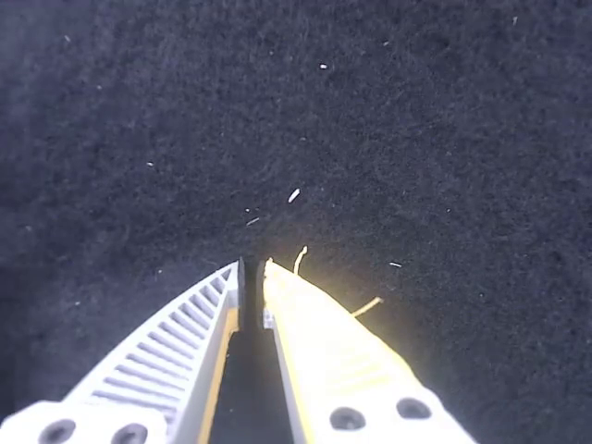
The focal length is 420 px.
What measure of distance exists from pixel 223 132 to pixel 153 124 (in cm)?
2.2

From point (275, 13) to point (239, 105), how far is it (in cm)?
3.1

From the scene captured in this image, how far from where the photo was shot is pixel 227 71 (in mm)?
132

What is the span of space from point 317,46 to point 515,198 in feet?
0.26

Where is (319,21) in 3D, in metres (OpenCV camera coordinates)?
(0.011, -0.062, 0.136)

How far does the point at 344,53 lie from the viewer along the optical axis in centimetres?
13.6

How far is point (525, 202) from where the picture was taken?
136 millimetres

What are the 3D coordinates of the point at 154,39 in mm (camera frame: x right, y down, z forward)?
(-40, -54, 129)

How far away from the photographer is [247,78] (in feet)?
0.44

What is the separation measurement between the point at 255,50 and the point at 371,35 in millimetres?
38

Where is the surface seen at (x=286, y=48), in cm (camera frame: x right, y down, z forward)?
(0.0, -5.3, 13.4)

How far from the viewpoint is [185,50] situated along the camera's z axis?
0.428 feet

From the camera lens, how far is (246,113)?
0.13 metres

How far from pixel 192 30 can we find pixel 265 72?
2.5 centimetres

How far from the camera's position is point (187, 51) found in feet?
0.43

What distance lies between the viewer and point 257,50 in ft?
0.44

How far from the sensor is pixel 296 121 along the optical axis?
0.14m

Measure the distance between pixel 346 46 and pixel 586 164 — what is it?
3.55 inches
